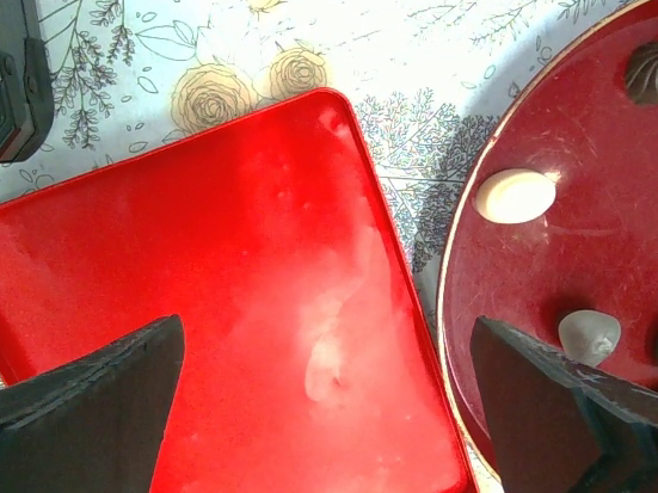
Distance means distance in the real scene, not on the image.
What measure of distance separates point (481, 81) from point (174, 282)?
7.06 inches

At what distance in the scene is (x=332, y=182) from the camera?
25.2 centimetres

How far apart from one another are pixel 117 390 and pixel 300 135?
0.17 metres

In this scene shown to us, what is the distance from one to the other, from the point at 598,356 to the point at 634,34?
0.533ft

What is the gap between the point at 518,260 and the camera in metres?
0.27

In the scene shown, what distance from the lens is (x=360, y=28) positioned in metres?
0.24

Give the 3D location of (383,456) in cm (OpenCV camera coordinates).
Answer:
(3.1, 11.9, 28.5)

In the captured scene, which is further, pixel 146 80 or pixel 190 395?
pixel 190 395

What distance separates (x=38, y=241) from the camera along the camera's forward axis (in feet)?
0.79

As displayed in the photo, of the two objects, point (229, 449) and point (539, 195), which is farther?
point (229, 449)

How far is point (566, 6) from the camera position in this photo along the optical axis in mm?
250

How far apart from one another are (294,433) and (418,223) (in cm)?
13.1

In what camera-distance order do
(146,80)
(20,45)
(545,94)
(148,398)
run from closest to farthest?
1. (148,398)
2. (20,45)
3. (146,80)
4. (545,94)

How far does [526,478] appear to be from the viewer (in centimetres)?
10.6

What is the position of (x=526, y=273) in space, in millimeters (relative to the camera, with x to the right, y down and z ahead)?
(105, 15, 271)

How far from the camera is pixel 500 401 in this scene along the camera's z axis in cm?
12.2

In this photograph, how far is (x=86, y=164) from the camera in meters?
0.24

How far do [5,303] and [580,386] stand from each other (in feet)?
0.83

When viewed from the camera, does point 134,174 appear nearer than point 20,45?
No

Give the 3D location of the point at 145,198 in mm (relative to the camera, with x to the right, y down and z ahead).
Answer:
(-86, -22, 242)

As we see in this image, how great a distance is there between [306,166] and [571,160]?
13.6 cm

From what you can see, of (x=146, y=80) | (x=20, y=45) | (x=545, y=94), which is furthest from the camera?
(x=545, y=94)

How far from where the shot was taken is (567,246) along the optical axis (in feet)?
0.89
